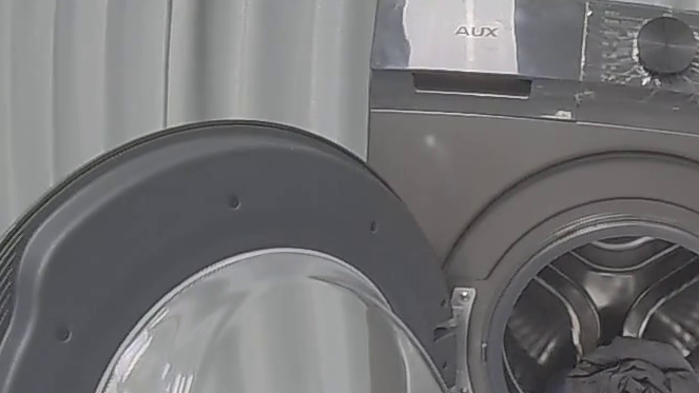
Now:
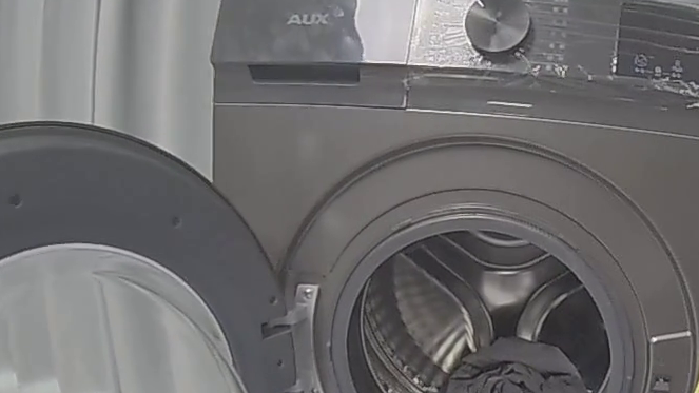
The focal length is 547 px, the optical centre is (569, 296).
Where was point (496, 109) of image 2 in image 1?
[661, 124]
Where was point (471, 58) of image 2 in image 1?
[641, 77]
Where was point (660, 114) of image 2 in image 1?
out of view
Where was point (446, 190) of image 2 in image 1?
[608, 198]
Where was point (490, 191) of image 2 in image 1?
[650, 200]
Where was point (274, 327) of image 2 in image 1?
[443, 329]
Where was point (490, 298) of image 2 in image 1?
[594, 299]
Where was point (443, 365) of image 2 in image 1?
[537, 363]
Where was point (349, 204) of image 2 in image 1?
[511, 211]
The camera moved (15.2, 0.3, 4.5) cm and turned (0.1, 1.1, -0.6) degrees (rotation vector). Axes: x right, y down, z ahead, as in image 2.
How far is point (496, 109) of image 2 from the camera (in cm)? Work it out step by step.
Same point in image 1: (661, 124)
Lens distortion: too large to triangulate
Estimated depth ≈ 49.2 cm
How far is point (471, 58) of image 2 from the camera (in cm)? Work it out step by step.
Same point in image 1: (641, 77)
Lens distortion: too large to triangulate
Estimated depth ≈ 47.2 cm
